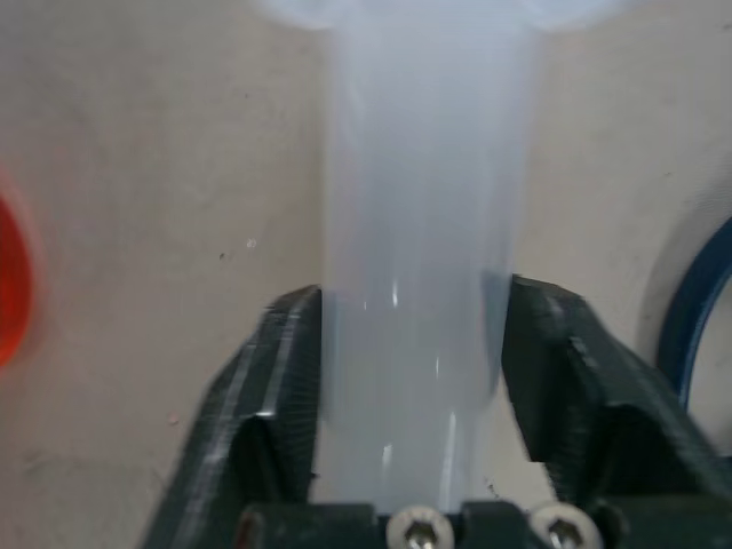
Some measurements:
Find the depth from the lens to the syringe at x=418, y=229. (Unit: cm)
Approximately 8.0 centimeters.
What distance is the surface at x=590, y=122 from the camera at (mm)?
Around 101 millimeters.
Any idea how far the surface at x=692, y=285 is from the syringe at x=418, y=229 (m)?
That's roughly 0.080 meters.
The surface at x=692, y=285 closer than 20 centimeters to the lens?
yes
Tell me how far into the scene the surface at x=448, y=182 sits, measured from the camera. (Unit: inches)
It's about 3.1 inches away.
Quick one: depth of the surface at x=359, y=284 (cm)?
The depth is 8.5 centimeters.
